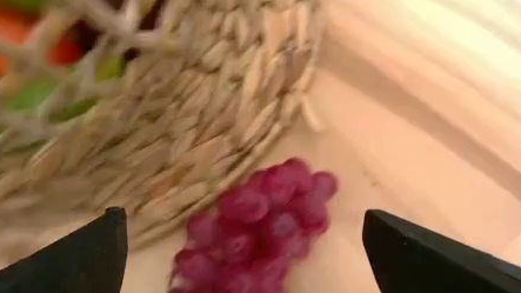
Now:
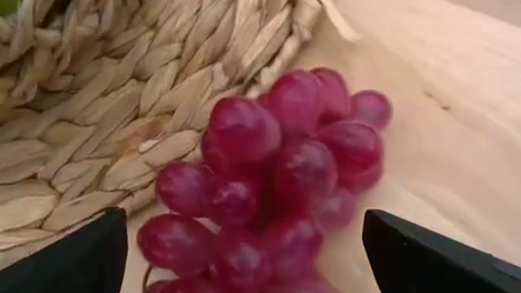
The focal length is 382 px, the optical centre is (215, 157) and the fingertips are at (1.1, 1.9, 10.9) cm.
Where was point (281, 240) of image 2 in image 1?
[262, 270]
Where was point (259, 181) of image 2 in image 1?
[252, 235]
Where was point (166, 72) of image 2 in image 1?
[187, 136]
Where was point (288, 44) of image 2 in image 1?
[275, 126]
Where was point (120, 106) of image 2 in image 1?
[152, 158]
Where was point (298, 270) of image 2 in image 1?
[272, 288]
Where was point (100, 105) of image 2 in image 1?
[136, 156]
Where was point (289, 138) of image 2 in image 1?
[274, 208]
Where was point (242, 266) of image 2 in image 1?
[240, 286]
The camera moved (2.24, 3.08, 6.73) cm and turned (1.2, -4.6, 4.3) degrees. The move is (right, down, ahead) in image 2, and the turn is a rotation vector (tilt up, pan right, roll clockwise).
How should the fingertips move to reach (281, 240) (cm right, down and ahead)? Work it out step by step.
In image 1: (262, 270)
Lens distortion: small
Corrected for the turn = (262, 270) rotated by (-1.2, 4.6, -4.3) degrees = (303, 275)
Parallax in y = 275 − 240 = 35 px
Pixels from centre = 275 − 157 = 118 px
Depth = (focal length × move down − pixels from centre × move ahead) / parallax = (382 × 3.08 − 118 × 6.73) / 35 = (1176.56 − 794.14) / 35 = 382.42 / 35 = 10.9 cm
Right of the camera = (x − centre x) × depth / focal length = (281 − 215) × 10.9 / 382 = 1.9 cm
Down from the camera = (y − centre y) × depth / focal length = (240 − 157) × 10.9 / 382 = 2.4 cm
From the fingertips = (right, down, depth) − fingertips = (1.9, 2.4, 10.9) − (1.1, 1.9, 10.9) = (0.8, 0.5, 0.0) cm
Is that point where the fingertips would close? yes
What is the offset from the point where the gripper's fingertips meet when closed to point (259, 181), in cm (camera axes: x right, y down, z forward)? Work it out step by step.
In image 1: (252, 235)
Lens distortion: small
Corrected for the turn = (252, 235) rotated by (-1.2, 4.6, -4.3) degrees = (290, 240)
Parallax in y = 240 − 181 = 59 px
Pixels from centre = 240 − 157 = 83 px
Depth = (focal length × move down − pixels from centre × move ahead) / parallax = (382 × 3.08 − 83 × 6.73) / 59 = (1176.56 − 558.59) / 59 = 617.97 / 59 = 10.5 cm
Right of the camera = (x − centre x) × depth / focal length = (259 − 215) × 10.5 / 382 = 1.2 cm
Down from the camera = (y − centre y) × depth / focal length = (181 − 157) × 10.5 / 382 = 0.7 cm
From the fingertips = (right, down, depth) − fingertips = (1.2, 0.7, 10.5) − (1.1, 1.9, 10.9) = (0.1, -1.2, -0.4) cm
Is that point where the fingertips would close? maybe
